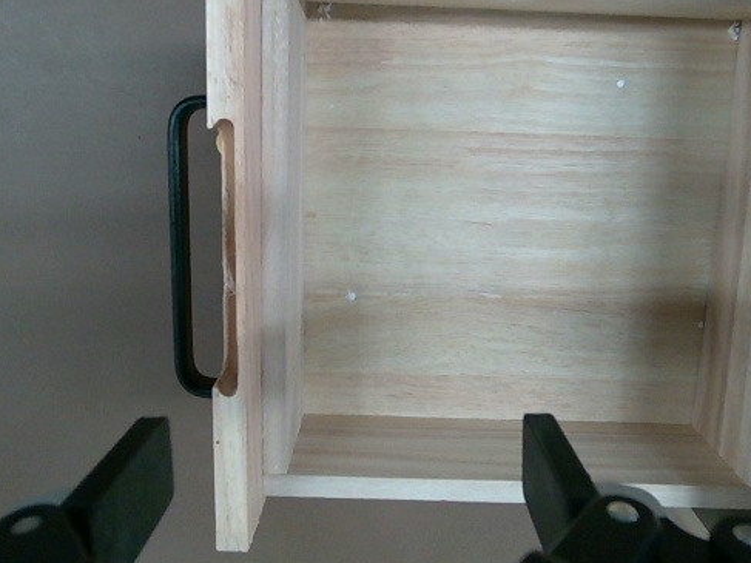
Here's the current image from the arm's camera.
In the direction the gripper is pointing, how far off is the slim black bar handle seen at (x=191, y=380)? 16.1 centimeters
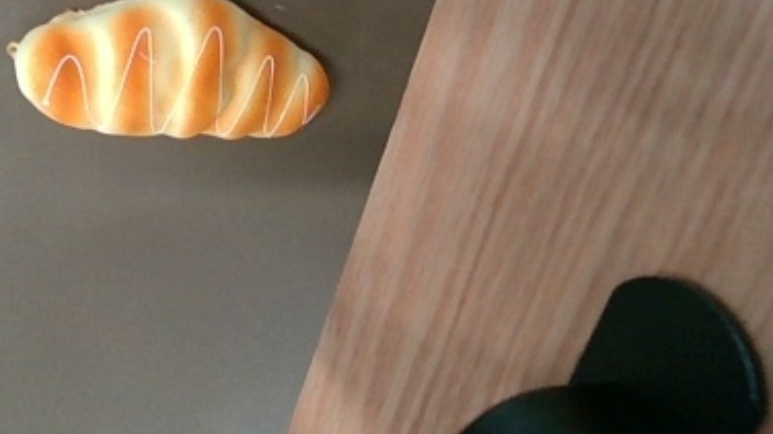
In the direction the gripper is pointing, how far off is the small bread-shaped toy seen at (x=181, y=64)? 16.3 centimeters
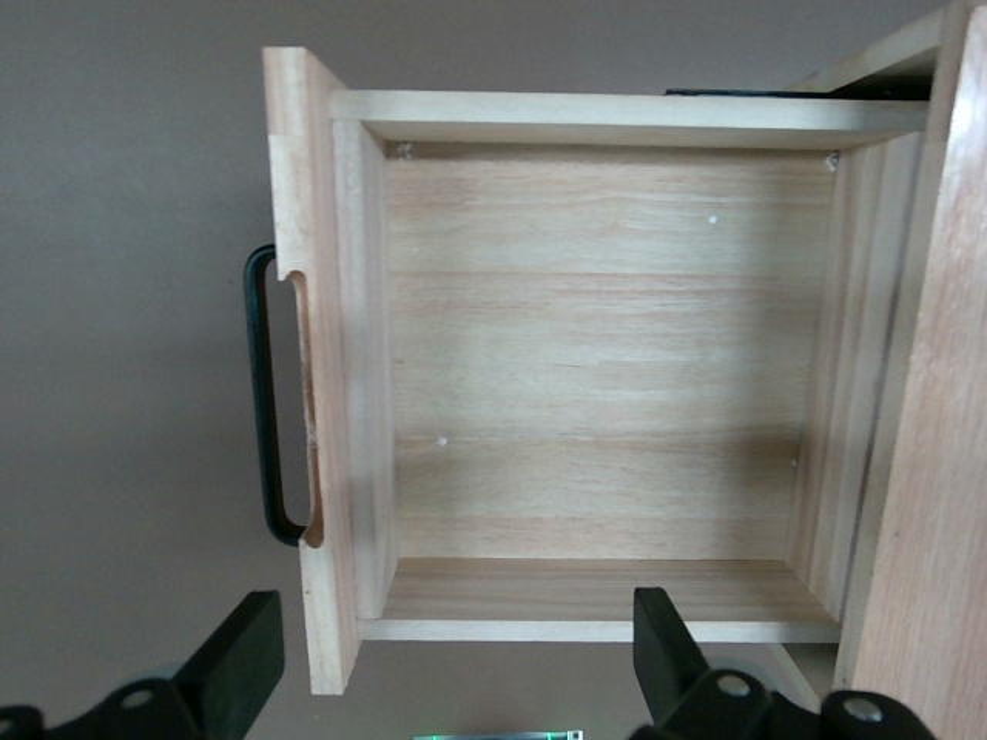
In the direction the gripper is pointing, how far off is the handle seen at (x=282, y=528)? 16.6 centimeters
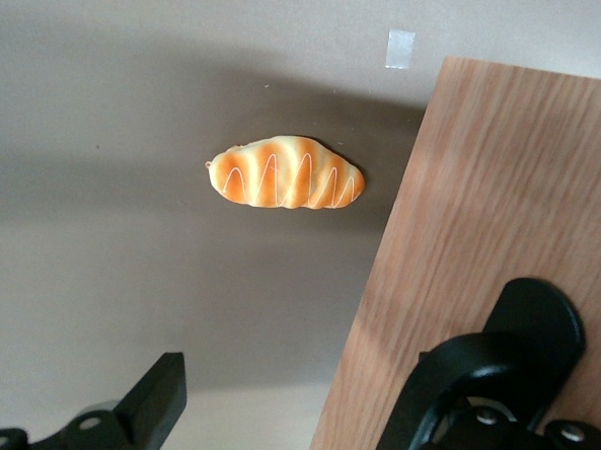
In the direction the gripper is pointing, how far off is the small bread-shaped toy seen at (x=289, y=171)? 16.1 centimeters
